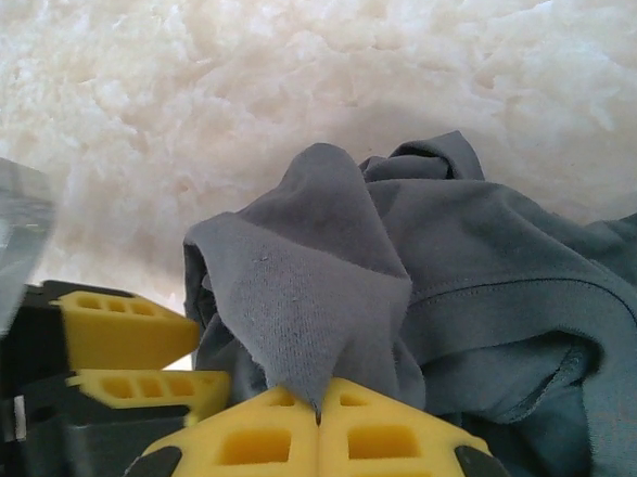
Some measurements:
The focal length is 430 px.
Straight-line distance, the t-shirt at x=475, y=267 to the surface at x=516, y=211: 0.042 metres.
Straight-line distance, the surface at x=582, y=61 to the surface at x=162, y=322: 0.272 metres.
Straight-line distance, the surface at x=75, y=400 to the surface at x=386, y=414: 0.103 metres.
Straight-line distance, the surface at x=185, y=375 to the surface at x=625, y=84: 0.273 metres.
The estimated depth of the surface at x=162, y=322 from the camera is 0.195 metres.
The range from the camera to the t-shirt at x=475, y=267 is 0.193 metres.
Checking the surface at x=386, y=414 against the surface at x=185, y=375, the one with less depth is the surface at x=386, y=414.
